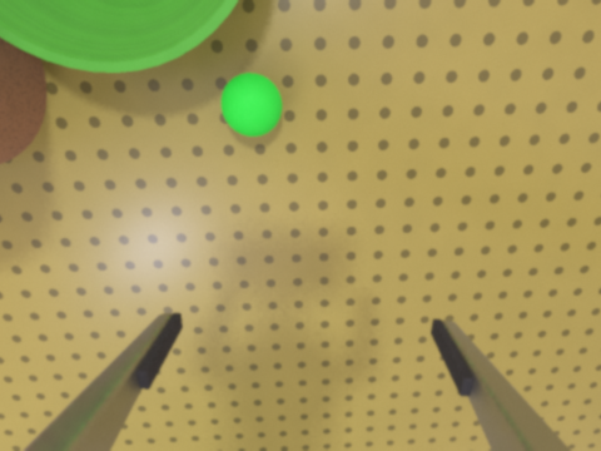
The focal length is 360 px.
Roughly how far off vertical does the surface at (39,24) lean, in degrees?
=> 36
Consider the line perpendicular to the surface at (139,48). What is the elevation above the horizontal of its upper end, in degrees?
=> 35
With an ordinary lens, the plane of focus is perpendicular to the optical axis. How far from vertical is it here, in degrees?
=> 68
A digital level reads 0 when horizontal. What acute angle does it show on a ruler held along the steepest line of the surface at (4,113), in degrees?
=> 90
